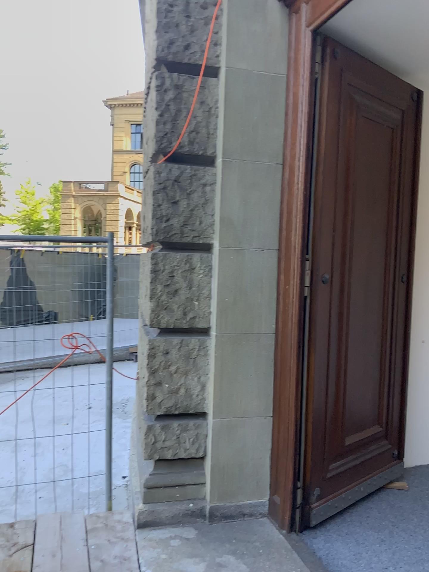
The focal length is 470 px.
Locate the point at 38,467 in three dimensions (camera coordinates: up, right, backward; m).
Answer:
(-1.58, -1.48, -4.00)

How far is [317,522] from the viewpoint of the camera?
2.87m

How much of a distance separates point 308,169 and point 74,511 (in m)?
2.61

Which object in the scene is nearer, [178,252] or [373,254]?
[178,252]

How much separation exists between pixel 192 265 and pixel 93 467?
2209 millimetres

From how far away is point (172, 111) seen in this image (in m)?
2.78

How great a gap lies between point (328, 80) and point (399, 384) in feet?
6.95

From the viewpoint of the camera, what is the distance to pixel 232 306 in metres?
2.82

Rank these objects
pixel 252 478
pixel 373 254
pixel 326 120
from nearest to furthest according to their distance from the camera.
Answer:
pixel 326 120
pixel 252 478
pixel 373 254

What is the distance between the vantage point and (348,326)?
295 centimetres

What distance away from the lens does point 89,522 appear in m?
2.83

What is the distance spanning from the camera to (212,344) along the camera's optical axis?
2822mm

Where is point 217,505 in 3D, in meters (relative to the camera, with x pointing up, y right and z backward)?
(-1.36, 0.02, -2.87)

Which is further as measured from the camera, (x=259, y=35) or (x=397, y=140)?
(x=397, y=140)

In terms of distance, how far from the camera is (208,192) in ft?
9.23

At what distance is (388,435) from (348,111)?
223cm

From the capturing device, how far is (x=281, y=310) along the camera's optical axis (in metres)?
2.84

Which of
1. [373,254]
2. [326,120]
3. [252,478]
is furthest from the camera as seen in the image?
[373,254]

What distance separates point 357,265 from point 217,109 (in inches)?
50.8

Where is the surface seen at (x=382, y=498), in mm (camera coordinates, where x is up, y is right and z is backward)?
(-1494, 1151, -3248)

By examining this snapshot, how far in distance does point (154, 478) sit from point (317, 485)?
0.98 meters

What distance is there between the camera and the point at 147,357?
2805 mm

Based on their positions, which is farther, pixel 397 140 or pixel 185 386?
pixel 397 140
